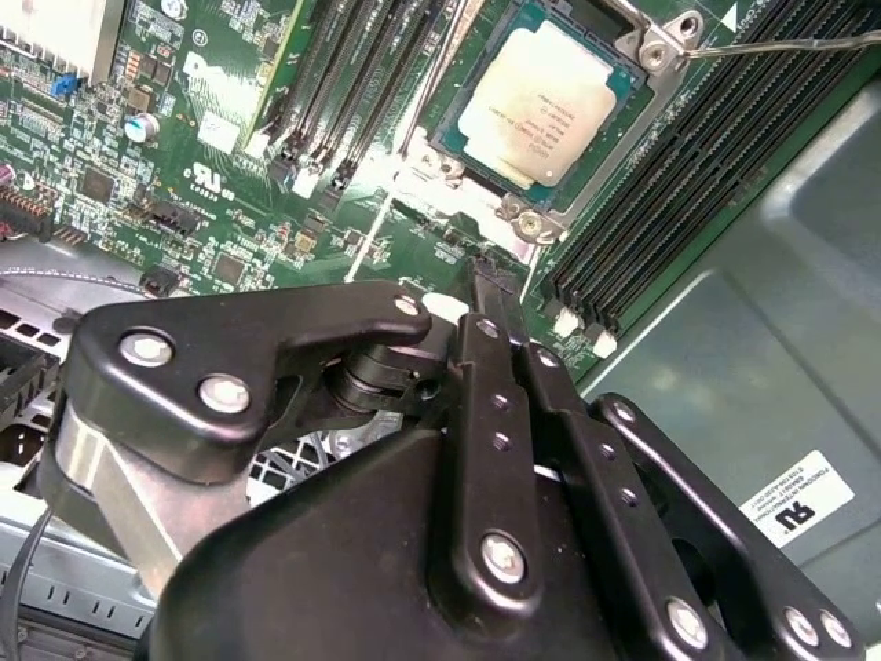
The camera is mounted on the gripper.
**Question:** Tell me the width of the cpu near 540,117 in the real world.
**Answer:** About 43 millimetres.

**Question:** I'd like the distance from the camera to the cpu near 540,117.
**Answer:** About 185 millimetres.

